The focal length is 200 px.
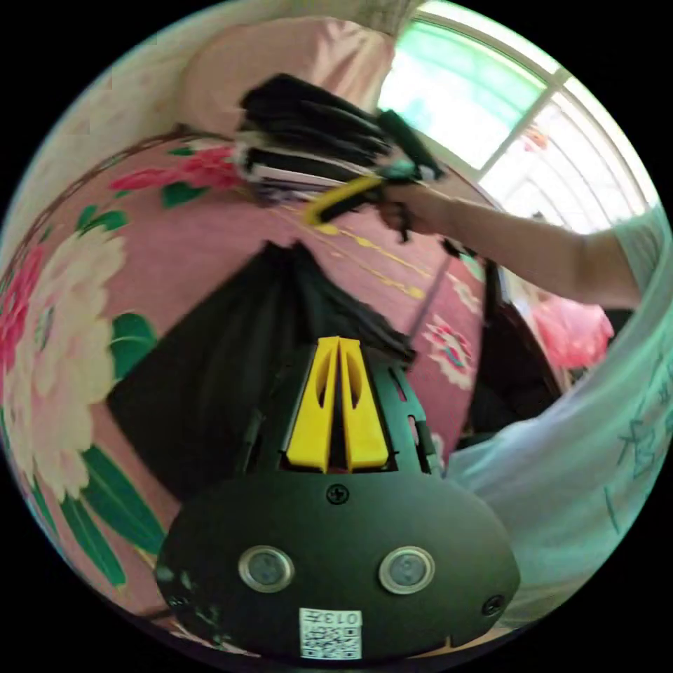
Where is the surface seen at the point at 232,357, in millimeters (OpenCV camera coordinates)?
(-148, 21, 252)

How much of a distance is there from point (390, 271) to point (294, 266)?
25.1 cm

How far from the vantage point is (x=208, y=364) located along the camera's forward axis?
0.236m

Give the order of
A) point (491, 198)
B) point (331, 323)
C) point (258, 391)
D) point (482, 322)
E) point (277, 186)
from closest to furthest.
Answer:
point (258, 391), point (331, 323), point (277, 186), point (482, 322), point (491, 198)

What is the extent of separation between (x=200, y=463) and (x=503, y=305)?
82.0cm

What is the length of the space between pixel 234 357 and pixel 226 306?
87 millimetres

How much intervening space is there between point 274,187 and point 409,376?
56.5cm

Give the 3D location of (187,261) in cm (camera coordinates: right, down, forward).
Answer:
(-29.0, -15.4, 29.4)

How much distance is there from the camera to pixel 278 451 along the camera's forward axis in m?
0.062

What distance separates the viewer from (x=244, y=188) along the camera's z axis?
1.455ft

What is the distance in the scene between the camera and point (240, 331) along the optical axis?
272 mm

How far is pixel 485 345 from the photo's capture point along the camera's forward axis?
0.625 m

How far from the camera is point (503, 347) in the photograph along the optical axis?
1.994 ft

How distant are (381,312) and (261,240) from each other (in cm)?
30.0

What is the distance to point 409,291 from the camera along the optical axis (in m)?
0.462

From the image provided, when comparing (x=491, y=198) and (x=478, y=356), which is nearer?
(x=478, y=356)

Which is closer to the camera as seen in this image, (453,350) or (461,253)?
(453,350)

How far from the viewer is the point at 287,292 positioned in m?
0.324

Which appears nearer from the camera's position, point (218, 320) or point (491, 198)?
point (218, 320)

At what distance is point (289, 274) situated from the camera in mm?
338

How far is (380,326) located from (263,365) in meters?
0.209

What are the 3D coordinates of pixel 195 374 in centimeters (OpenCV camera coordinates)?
(-19.3, 4.2, 22.2)

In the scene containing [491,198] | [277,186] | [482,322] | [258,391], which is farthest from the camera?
[491,198]
